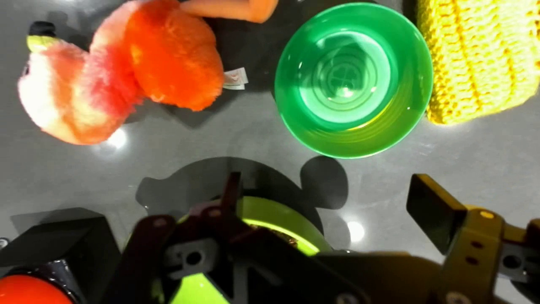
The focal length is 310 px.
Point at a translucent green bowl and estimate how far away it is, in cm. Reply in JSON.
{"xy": [354, 147], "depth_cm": 27.0}
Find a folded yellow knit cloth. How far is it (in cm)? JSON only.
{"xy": [476, 59], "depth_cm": 22.7}
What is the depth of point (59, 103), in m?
0.233
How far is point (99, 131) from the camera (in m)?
0.253
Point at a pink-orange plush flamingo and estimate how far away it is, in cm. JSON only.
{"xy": [172, 55], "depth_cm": 22.2}
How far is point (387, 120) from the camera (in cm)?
27.1
